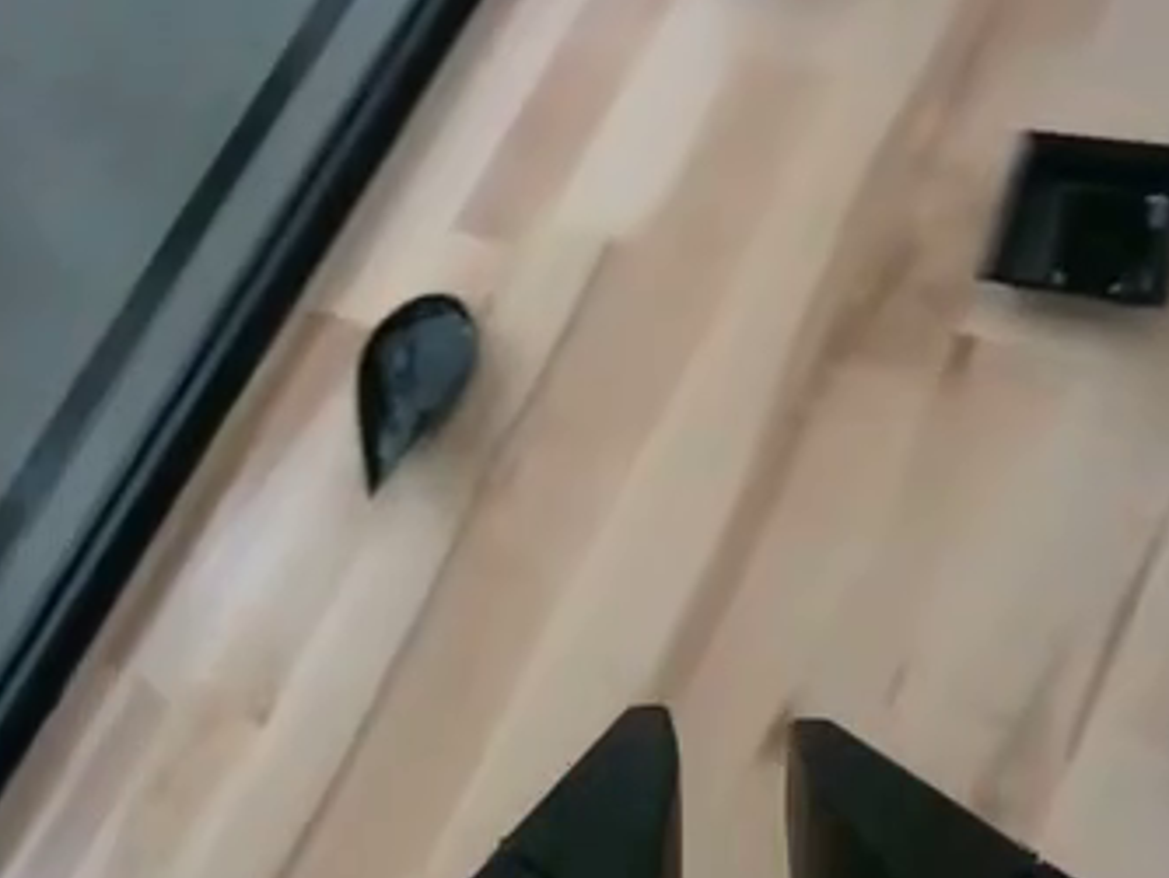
How far should the jaws open to grab the glossy black teardrop-shaped plate in centimetres?
=> 6.3
what is distance of the glossy black teardrop-shaped plate to the camera
Give it in centimetres.
=> 45.0
